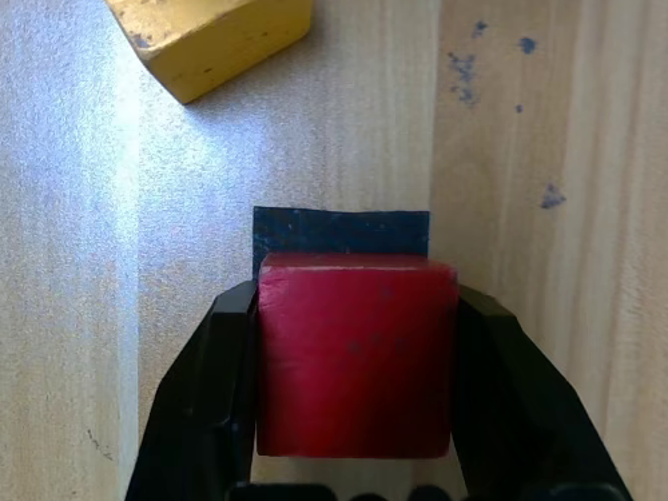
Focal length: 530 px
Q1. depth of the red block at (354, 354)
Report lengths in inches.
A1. 4.3 in, roughly.

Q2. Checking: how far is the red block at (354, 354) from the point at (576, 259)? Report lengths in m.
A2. It's about 0.086 m.

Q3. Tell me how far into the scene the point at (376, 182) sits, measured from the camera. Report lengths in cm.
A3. 15.2 cm, roughly.

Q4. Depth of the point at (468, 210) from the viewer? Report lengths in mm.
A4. The point at (468, 210) sits about 155 mm away.

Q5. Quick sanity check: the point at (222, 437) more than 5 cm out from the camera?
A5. yes

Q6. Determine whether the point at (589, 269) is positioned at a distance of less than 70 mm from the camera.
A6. no

